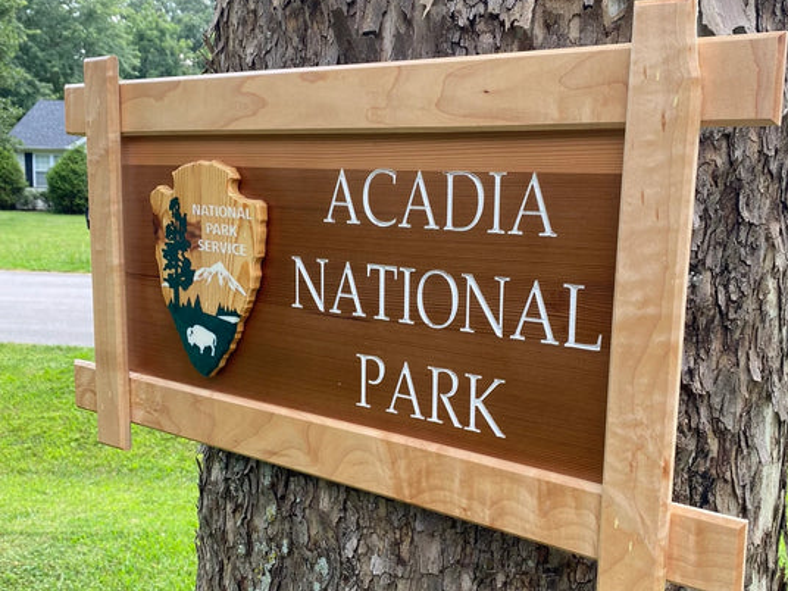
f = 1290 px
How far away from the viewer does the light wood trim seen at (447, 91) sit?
88.6 cm

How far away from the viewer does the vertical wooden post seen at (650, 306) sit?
81.0 cm

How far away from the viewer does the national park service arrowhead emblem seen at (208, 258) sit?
106.7 cm

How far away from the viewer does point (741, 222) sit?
94.2 cm

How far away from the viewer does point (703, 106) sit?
79.6 cm

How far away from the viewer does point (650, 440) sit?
82.1 cm

